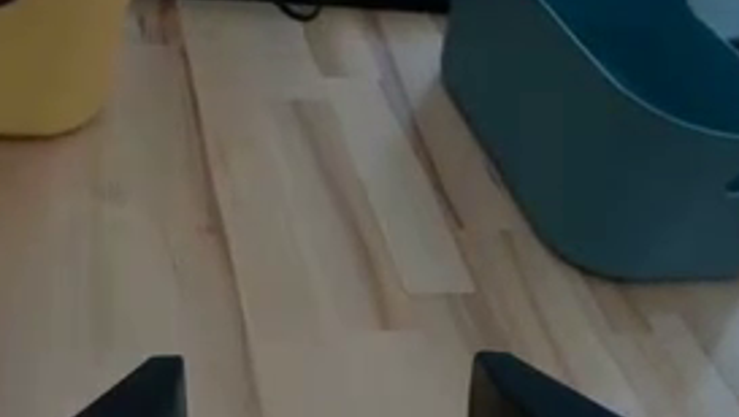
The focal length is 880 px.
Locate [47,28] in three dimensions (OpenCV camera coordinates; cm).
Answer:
(-16.8, -9.4, 44.2)

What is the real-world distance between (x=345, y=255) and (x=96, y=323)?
146 mm

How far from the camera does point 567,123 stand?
0.502 metres

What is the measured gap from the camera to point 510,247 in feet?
1.760

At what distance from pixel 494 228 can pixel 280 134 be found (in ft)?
0.473

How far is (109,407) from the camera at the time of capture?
85 mm

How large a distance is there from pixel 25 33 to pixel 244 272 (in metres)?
0.169

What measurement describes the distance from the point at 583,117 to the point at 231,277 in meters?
0.203

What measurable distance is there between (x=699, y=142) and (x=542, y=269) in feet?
0.381

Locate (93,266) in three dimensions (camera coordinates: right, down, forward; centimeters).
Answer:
(-14.2, 3.0, 43.6)

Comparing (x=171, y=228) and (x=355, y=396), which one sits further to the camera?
(x=171, y=228)

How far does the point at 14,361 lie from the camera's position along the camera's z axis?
1.246 feet

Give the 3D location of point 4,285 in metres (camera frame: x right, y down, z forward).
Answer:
(-0.180, 0.038, 0.410)

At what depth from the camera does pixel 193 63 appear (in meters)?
0.600

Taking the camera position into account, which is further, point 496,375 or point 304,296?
point 304,296

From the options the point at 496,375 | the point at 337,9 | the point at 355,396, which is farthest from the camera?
the point at 337,9

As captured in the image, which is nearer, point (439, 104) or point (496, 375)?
point (496, 375)

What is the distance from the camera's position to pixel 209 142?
0.539 m

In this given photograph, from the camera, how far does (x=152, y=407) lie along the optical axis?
0.280 ft

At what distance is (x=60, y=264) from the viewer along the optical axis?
0.431 meters

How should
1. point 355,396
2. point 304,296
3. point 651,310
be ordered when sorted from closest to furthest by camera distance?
1. point 355,396
2. point 304,296
3. point 651,310

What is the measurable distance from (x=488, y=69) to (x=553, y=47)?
76 millimetres

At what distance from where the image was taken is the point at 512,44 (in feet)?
1.805
